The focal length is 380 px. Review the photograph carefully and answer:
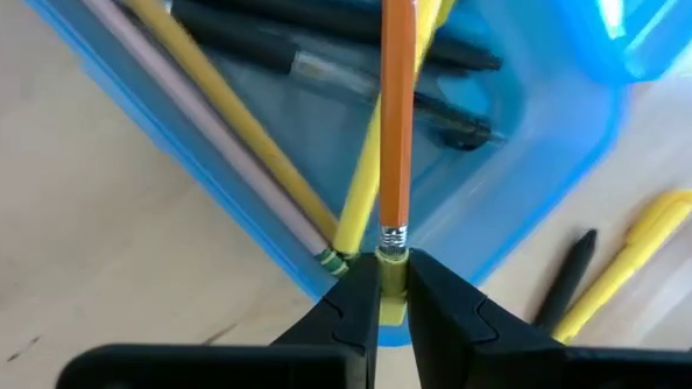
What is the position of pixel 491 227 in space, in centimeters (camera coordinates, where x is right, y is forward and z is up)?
(6.2, 16.1, -1.4)

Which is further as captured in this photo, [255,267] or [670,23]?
[670,23]

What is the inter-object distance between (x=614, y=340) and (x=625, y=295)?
2.9cm

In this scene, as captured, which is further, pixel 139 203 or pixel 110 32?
pixel 139 203

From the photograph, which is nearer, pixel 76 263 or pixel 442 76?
pixel 76 263

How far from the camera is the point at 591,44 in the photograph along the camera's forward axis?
141mm

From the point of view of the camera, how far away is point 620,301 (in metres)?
0.226

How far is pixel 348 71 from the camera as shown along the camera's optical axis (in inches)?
5.38

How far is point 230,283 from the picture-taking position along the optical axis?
13.4 cm

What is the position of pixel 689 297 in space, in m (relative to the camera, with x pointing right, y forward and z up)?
(0.231, 0.254, -0.070)

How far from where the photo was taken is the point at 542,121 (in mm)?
167

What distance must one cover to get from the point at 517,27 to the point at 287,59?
97 millimetres

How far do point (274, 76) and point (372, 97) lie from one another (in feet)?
0.120

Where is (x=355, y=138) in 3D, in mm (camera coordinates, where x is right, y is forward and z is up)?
(4, 145, 21)

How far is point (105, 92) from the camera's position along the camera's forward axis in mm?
114

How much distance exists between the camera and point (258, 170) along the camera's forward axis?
0.115 meters

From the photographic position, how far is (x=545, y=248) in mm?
195

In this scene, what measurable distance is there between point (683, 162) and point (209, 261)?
27.5 centimetres

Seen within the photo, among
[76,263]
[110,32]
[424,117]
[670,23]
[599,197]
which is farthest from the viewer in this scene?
[599,197]

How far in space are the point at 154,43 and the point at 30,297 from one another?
85mm

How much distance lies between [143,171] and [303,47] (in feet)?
0.220

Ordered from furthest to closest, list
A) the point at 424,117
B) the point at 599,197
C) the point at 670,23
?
the point at 599,197
the point at 670,23
the point at 424,117

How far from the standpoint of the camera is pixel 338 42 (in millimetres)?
135
